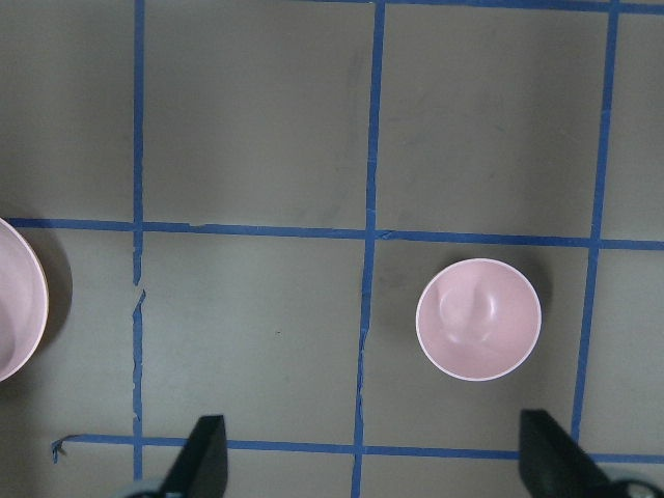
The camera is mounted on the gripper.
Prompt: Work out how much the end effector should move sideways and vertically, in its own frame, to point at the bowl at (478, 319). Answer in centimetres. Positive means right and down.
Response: (13.9, 5.1)

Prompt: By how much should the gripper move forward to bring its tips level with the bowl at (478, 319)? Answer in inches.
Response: 13.8

